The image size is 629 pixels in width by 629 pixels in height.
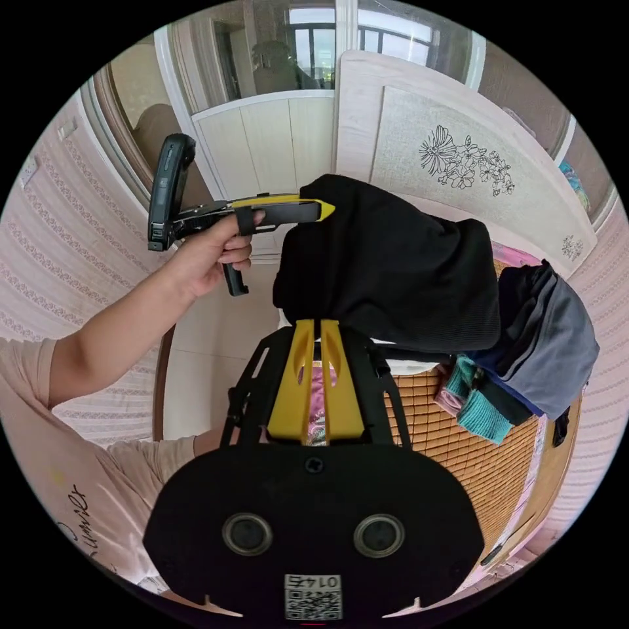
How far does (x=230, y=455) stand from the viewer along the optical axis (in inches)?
1.76

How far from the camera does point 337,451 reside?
0.155 feet

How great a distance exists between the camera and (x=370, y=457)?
0.146 feet

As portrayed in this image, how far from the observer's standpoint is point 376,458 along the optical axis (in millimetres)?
44

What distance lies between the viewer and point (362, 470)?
4.2 cm

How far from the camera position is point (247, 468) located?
1.64 inches

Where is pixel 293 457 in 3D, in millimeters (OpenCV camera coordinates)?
(-5, 40, 46)

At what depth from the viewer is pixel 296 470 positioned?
0.042 meters

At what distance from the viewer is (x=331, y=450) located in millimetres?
47

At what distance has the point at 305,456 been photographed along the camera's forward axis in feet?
0.151
